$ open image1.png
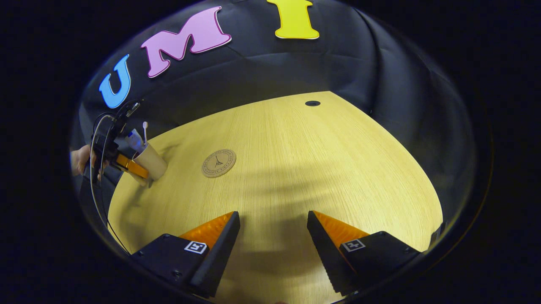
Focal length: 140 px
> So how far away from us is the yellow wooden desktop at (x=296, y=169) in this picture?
roughly 252 mm
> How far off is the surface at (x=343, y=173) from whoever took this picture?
roughly 218 mm
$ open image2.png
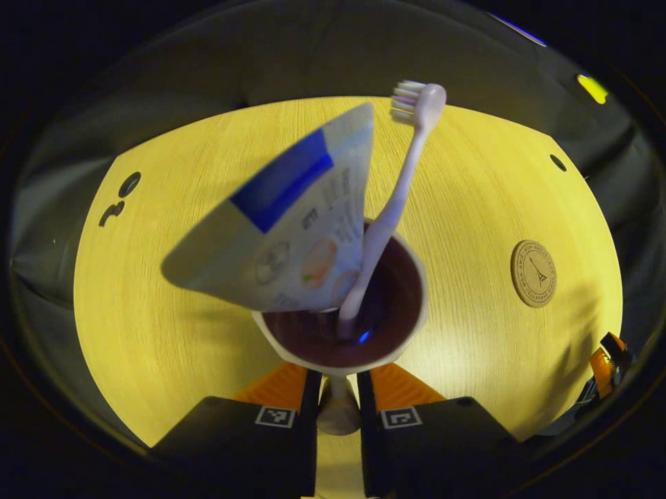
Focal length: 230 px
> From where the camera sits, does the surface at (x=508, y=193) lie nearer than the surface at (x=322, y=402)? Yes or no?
no
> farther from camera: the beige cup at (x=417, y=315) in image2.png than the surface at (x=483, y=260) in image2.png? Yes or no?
no
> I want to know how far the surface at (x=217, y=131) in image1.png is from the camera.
roughly 435 mm
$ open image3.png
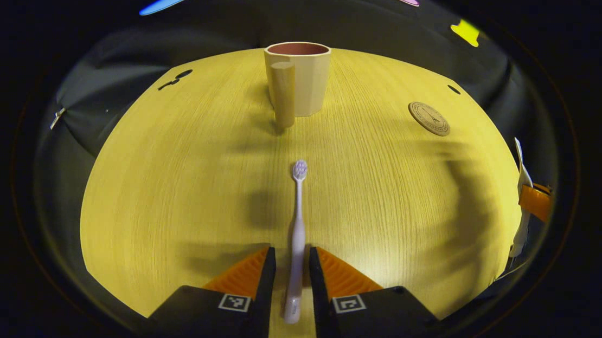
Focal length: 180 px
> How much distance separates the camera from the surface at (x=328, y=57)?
roughly 154 mm
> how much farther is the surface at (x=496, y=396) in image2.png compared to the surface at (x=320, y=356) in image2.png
roughly 46 mm
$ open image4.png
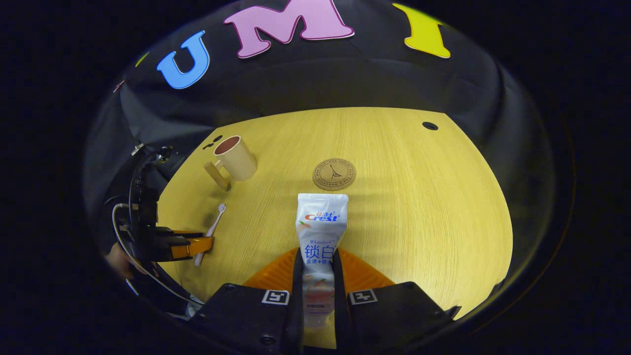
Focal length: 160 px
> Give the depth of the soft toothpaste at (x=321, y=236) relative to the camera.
roughly 131 mm
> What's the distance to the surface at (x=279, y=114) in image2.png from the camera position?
roughly 266 mm
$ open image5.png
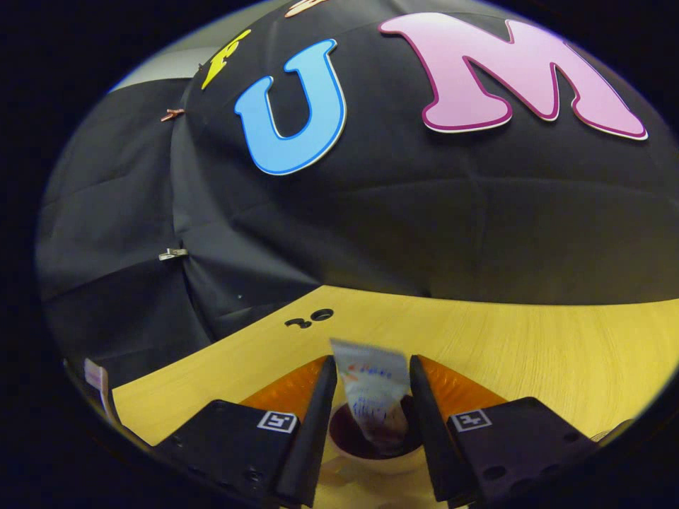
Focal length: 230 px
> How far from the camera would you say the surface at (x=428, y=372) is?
roughly 103 mm
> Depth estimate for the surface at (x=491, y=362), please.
roughly 213 mm
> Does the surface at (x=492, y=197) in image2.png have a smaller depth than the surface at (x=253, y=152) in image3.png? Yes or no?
no
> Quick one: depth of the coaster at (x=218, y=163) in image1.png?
roughly 310 mm
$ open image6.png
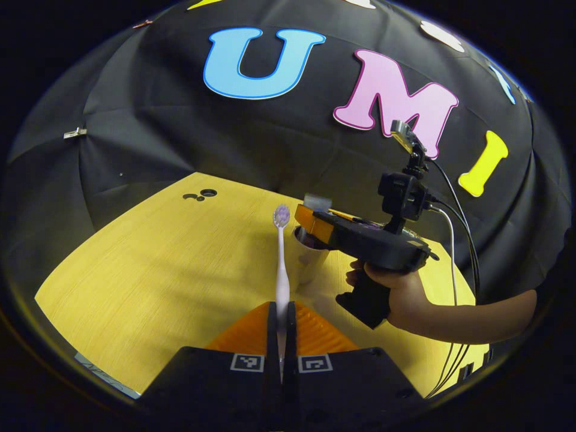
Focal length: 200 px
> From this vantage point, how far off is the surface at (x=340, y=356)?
roughly 62 mm
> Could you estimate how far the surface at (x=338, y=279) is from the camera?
roughly 375 mm
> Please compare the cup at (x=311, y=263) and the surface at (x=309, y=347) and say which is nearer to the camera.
the surface at (x=309, y=347)
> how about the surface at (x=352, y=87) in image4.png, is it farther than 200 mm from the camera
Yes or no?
yes
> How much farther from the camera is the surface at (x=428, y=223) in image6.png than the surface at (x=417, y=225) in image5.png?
273 mm
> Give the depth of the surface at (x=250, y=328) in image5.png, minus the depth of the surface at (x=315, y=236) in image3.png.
308 mm
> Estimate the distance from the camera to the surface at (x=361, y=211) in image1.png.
roughly 156 mm
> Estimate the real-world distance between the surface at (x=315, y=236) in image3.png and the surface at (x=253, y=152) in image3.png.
roughly 120 mm
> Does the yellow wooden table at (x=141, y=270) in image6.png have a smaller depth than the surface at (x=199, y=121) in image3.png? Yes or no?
no
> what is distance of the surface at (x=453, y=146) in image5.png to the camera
roughly 244 mm
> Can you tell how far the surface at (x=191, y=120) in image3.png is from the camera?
roughly 218 mm
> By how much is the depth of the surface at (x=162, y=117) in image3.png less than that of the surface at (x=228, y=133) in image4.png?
378 mm
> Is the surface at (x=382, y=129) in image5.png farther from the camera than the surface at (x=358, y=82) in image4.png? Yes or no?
no
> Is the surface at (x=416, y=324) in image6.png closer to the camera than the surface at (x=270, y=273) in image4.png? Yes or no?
no
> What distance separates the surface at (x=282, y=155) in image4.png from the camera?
roughly 422 mm
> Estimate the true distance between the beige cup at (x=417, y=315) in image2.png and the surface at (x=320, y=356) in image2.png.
roughly 49 mm
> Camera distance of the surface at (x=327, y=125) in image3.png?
roughly 213 mm
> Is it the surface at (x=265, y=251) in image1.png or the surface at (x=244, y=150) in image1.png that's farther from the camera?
the surface at (x=244, y=150) in image1.png
